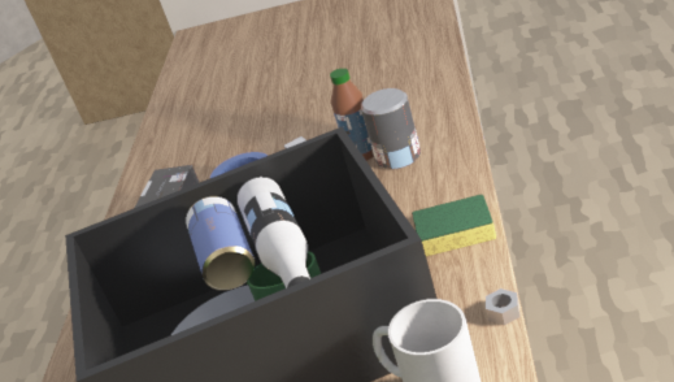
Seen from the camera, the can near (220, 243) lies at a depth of 110.1 centimetres.
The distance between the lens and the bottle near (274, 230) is 110.1 centimetres.
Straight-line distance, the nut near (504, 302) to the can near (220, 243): 35.8 centimetres.
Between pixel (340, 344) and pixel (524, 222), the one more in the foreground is pixel (340, 344).
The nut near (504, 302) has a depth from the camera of 111.9 centimetres.
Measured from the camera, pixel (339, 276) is 98.7 centimetres away.
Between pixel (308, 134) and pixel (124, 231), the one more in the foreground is pixel (124, 231).
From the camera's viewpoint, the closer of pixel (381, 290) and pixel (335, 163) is pixel (381, 290).
